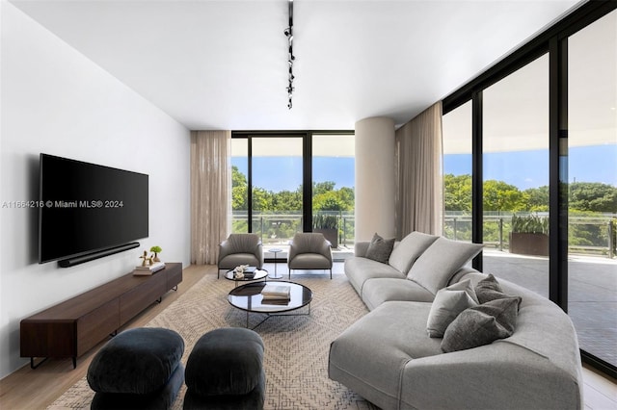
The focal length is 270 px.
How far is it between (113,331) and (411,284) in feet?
9.61

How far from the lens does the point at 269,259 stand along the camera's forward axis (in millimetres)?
5895

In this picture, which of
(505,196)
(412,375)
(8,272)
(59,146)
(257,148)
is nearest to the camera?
(412,375)

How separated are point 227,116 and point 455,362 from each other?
4642mm

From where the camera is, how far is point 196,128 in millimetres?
5484

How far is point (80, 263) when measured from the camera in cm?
271

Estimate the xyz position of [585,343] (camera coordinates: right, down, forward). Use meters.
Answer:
(2.33, 1.16, 2.30)

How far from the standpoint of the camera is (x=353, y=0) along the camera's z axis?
2.10 m

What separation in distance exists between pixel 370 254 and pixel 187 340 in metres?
2.67

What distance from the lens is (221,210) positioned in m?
5.62

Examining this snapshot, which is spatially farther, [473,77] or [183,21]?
[473,77]

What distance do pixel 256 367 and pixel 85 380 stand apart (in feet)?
4.80

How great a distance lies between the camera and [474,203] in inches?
145

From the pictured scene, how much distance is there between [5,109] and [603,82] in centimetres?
470

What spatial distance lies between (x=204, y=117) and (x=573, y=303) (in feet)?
17.7

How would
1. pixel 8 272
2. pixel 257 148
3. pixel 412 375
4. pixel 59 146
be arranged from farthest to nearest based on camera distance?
pixel 257 148
pixel 59 146
pixel 8 272
pixel 412 375

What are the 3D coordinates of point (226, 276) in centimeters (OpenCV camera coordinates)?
(-105, 92, 350)

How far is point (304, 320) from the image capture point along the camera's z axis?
2.99 meters

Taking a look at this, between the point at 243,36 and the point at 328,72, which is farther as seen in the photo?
the point at 328,72

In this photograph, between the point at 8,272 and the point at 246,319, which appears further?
the point at 246,319

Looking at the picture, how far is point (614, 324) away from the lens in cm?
218

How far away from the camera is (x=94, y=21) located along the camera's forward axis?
2303 millimetres

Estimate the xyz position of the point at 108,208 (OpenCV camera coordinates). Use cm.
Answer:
(-230, 4, 314)
